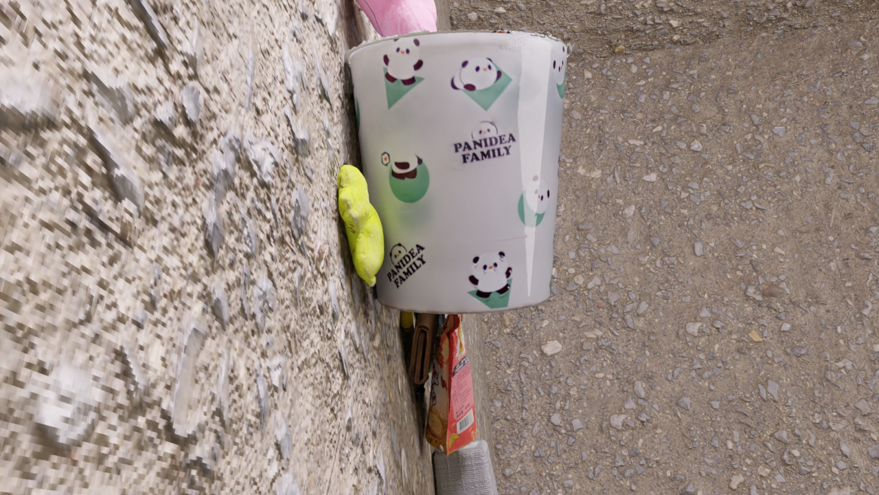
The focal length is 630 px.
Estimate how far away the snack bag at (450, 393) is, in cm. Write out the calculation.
Edge pixels: (451, 314), (450, 454)
Real span parallel to the image plane: about 18.7 cm
Apparent span = sqrt((451 - 450)^2 + (454 - 314)^2) = 140 px
Depth = focal length * real span / apparent span = 630 * 18.7 / 140 = 84.2 cm
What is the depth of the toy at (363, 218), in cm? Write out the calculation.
Edge pixels: (341, 166), (374, 285)
Real span parallel to the image plane: about 11.1 cm
Apparent span = sqrt((374 - 341)^2 + (285 - 166)^2) = 123 px
Depth = focal length * real span / apparent span = 630 * 11.1 / 123 = 56.9 cm
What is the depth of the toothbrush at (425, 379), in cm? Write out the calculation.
Edge pixels: (422, 355), (425, 402)
Real span parallel to the image plane: about 6.9 cm
Apparent span = sqrt((425 - 422)^2 + (402 - 355)^2) = 47 px
Depth = focal length * real span / apparent span = 630 * 6.9 / 47 = 92.5 cm
